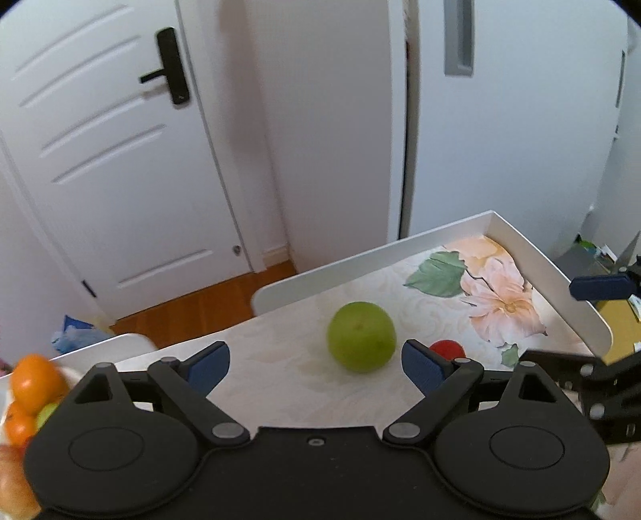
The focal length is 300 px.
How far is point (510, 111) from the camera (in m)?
0.292
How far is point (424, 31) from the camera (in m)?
0.198
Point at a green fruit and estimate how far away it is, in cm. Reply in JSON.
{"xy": [361, 337], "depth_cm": 19.7}
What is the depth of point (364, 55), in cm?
24.6
